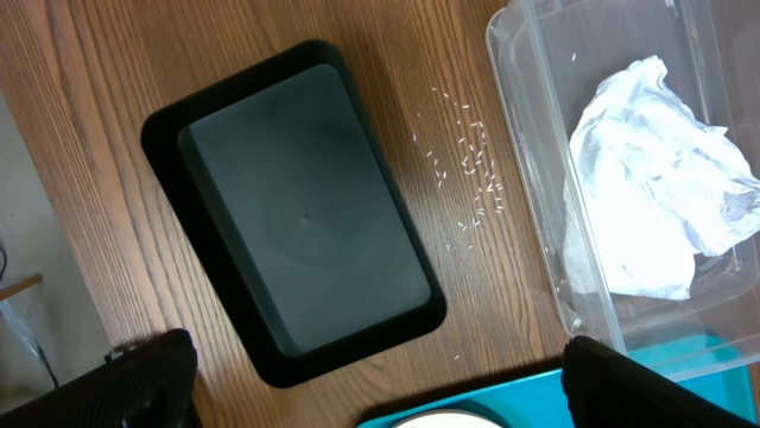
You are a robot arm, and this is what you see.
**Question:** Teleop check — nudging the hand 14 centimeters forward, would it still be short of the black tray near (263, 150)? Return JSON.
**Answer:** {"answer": true}

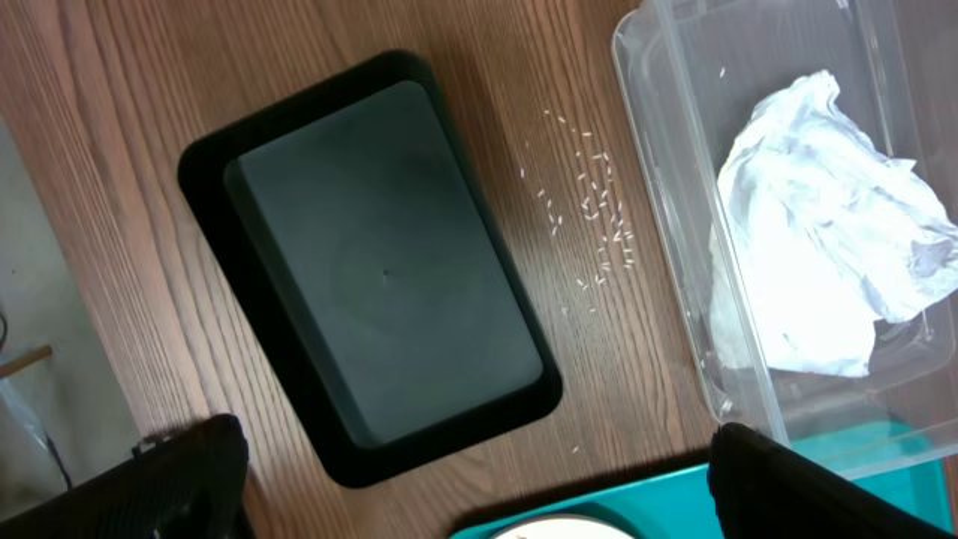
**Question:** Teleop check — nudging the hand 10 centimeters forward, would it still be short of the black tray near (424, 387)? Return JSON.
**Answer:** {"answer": true}

